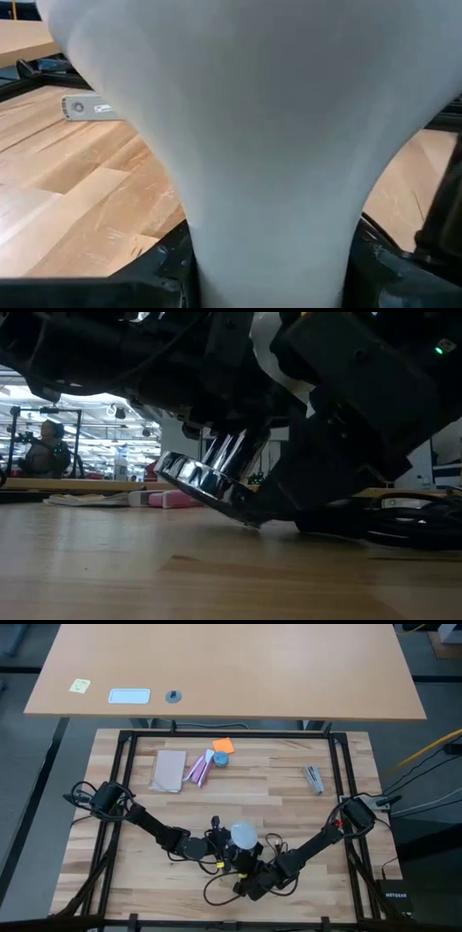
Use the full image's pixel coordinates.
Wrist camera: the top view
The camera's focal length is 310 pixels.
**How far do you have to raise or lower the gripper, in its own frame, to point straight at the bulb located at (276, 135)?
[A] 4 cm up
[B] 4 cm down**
A

